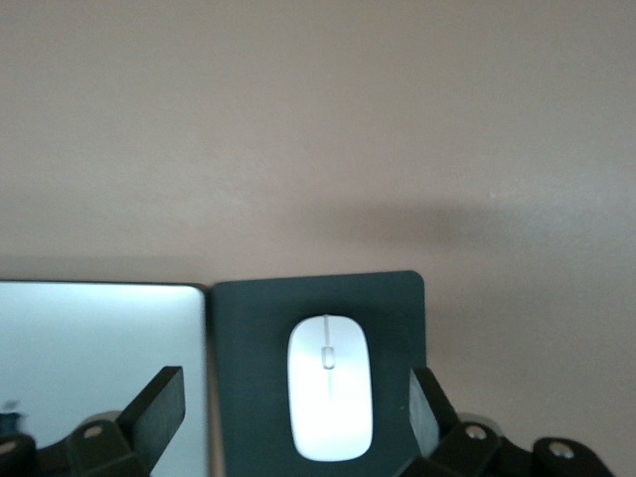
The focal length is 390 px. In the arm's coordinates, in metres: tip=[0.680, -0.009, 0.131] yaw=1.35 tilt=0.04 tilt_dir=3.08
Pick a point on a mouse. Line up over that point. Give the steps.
Mouse: pixel (328, 350)
Where the gripper would land: (308, 320)
Gap right in the image ≈ 0.014 m
Gap up in the image ≈ -0.021 m
Image right, in the arm's axes = (cos(yaw), sin(yaw)) = (cos(1.35), sin(1.35)) = (0.219, 0.976)
Image up, in the arm's axes = (-sin(yaw), cos(yaw)) = (-0.976, 0.219)
Move = gap right × image right + gap up × image up = 0.014 × (0.219, 0.976) + (-0.021) × (-0.976, 0.219) = (0.024, 0.009) m
Goal = tip + move = (0.680, -0.009) + (0.024, 0.009) = (0.704, 0.000) m
Length of the move = √(0.024² + 0.009²) = 0.026 m
Lined up to begin with (within 0.02 m)? 0.026 ≥ 0.02, so no
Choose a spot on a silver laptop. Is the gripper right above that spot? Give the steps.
Silver laptop: pixel (82, 345)
Where the gripper would land: (308, 320)
Gap right in the image ≈ -0.166 m
Gap up in the image ≈ -0.015 m
Image right, in the arm's axes = (cos(yaw), sin(yaw)) = (cos(1.35), sin(1.35)) = (0.219, 0.976)
Image up, in the arm's axes = (-sin(yaw), cos(yaw)) = (-0.976, 0.219)
Move = gap right × image right + gap up × image up = -0.166 × (0.219, 0.976) + (-0.015) × (-0.976, 0.219) = (-0.022, -0.165) m
Goal = tip + move = (0.680, -0.009) + (-0.022, -0.165) = (0.658, -0.174) m
Length of the move = √((-0.022)² + (-0.165)²) = 0.166 m
Lined up (within 0.02 m)? 0.166 ≥ 0.02, so no
